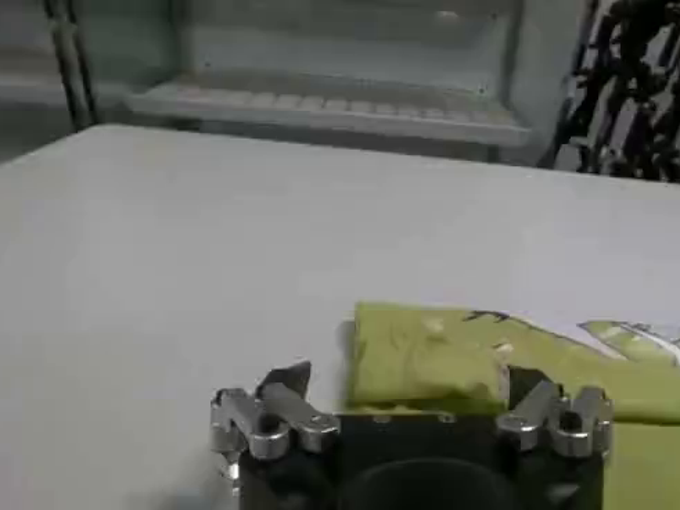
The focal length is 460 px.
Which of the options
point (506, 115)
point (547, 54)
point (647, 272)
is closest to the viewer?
point (647, 272)

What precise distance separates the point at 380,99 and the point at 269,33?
1.240 feet

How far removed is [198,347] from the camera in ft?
0.862

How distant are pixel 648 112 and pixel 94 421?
116.1 centimetres

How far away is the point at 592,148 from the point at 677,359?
986mm

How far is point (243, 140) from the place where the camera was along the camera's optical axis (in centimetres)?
60.1

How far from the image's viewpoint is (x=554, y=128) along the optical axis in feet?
2.898

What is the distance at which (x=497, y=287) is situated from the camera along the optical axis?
33.0 cm

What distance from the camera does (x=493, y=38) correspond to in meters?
1.223

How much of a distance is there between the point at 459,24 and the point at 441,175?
889 mm

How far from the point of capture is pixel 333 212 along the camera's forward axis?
1.406 ft

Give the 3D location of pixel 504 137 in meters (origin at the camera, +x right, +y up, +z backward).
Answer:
(0.362, 0.256, -0.977)

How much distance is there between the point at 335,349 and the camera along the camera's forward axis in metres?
0.265

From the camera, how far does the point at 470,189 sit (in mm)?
497

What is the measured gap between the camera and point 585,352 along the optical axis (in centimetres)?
26.0

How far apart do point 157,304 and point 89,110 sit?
2.644ft

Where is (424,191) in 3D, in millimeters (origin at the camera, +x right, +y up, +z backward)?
(91, 67, -486)

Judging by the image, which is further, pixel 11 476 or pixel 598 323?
pixel 598 323

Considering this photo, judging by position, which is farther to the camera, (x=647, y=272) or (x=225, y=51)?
(x=225, y=51)

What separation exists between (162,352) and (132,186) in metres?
0.250

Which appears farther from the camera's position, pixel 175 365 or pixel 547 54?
pixel 547 54

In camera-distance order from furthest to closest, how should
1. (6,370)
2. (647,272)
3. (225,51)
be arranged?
(225,51), (647,272), (6,370)

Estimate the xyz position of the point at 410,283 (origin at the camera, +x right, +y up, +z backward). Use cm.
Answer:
(5.2, -2.1, -32.8)
